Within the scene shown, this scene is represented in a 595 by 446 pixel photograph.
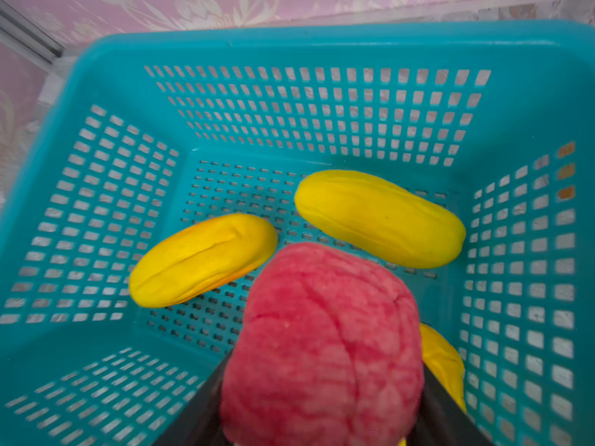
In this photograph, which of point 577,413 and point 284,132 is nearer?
point 577,413

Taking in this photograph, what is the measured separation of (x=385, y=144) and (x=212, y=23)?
0.316 metres

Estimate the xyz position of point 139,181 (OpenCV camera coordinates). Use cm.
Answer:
(-15.2, -3.9, 25.8)

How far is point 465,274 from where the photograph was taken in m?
0.172

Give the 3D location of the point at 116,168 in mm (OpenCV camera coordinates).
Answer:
(-163, -47, 242)

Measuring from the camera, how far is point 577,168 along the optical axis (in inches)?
3.95

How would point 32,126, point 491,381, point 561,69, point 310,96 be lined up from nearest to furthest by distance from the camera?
point 561,69 → point 491,381 → point 310,96 → point 32,126

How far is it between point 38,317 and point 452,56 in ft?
1.094

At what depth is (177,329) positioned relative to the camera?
0.249 m

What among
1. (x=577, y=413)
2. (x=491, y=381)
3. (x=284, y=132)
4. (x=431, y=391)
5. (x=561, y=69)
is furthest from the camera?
(x=284, y=132)

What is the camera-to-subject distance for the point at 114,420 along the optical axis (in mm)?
172

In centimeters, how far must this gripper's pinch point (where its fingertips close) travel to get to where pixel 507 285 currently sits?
11.6

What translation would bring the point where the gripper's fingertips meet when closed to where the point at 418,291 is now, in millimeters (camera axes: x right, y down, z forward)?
(88, 2, 93)

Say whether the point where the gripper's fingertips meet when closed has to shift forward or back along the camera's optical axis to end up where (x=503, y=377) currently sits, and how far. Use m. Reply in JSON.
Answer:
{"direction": "forward", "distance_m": 0.028}

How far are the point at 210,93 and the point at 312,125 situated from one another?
89 mm

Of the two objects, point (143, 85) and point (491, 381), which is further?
point (143, 85)

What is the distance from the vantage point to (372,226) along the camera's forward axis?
162mm

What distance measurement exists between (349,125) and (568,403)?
0.595ft

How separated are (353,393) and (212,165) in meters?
0.264

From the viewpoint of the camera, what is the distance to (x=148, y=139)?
25.9cm

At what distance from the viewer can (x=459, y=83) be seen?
138 mm

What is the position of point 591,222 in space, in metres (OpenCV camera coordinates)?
(0.118, 0.000, 0.091)

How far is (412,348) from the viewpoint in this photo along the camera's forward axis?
6.7 cm

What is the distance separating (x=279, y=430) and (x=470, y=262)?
16.9cm

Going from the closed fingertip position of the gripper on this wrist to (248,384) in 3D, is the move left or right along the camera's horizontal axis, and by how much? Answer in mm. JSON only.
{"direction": "left", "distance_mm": 19}

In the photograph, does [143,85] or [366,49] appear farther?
[143,85]

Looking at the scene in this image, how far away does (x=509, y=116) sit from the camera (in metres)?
0.136
